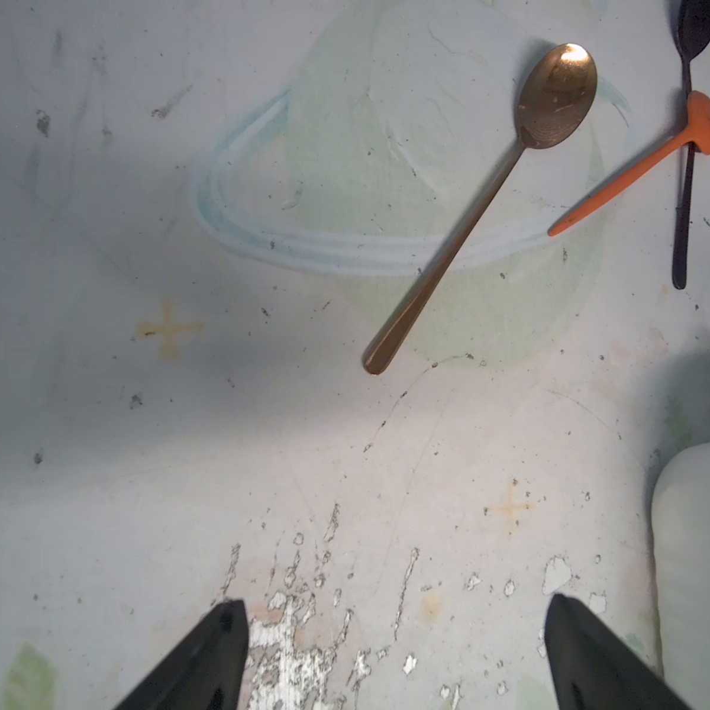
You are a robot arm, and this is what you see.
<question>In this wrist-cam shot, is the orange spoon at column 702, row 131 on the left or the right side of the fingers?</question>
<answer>right</answer>
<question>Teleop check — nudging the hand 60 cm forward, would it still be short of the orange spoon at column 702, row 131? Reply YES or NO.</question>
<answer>NO</answer>
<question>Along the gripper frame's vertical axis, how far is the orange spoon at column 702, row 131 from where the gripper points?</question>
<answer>up by 10.1 cm</answer>
